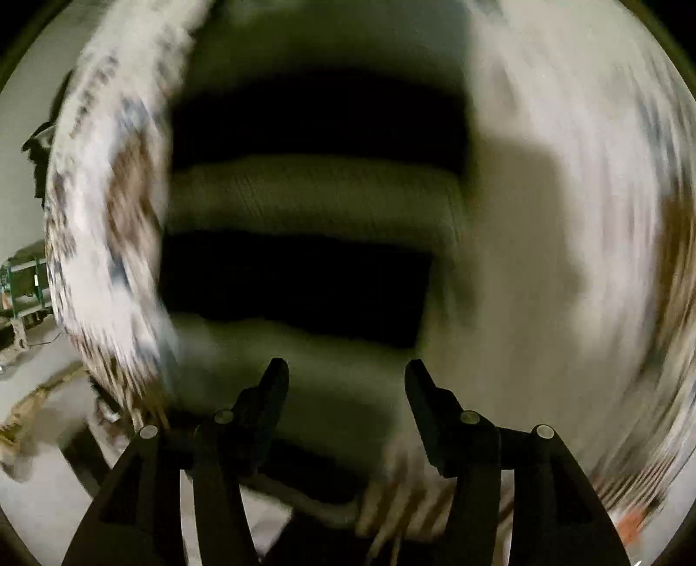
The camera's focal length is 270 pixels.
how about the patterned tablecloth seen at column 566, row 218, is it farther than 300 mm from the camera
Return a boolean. false
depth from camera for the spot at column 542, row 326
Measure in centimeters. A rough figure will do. Somewhere near 17 cm.
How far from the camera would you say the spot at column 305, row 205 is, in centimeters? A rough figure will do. Around 19 cm.
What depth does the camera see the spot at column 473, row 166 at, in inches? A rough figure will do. 6 in from the camera.
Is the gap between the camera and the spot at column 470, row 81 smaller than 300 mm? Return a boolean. true
